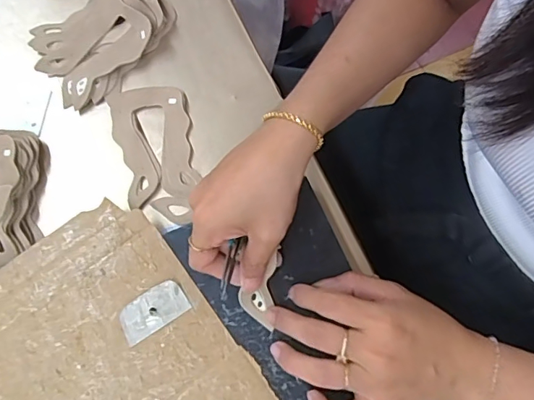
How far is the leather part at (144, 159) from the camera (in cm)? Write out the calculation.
Edges: (153, 86), (177, 224)
Actual size: about 13.0 cm
Apparent size = sqrt((177 - 153)^2 + (224 - 86)^2) = 140 px
Focal length: about 470 px
Depth = focal length * actual size / apparent size = 470 * 13.0 / 140 = 43.6 cm
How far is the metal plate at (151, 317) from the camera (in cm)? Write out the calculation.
Edges: (122, 330), (183, 291)
Actual size: about 5.5 cm
Apparent size = sqrt((183 - 122)^2 + (330 - 291)^2) = 72 px
Depth = focal length * actual size / apparent size = 470 * 5.5 / 72 = 35.9 cm
